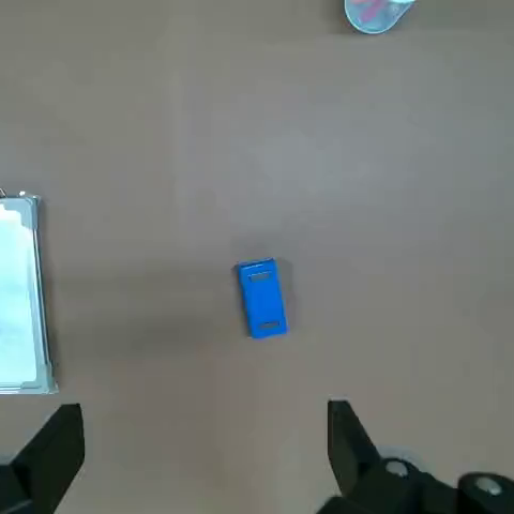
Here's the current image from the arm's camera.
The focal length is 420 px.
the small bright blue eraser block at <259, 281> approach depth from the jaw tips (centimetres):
43.0
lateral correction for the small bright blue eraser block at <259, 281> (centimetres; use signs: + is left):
-4.6
